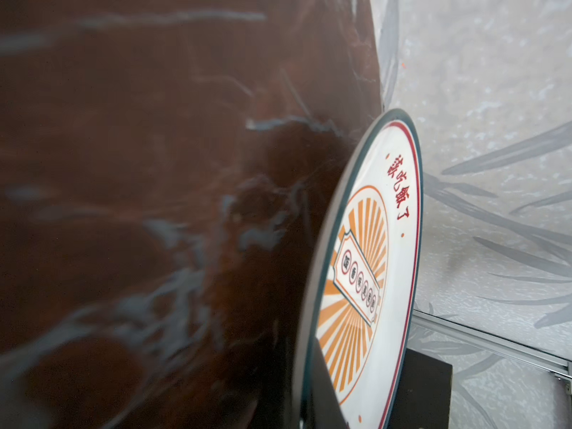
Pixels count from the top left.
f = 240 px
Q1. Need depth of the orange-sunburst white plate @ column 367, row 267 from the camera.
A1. 15.8 cm

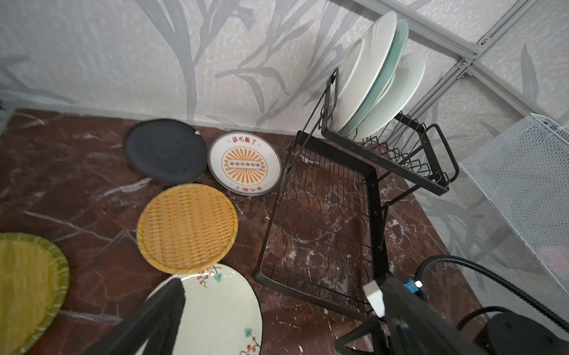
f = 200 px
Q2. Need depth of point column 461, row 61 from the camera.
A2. 64.8 cm

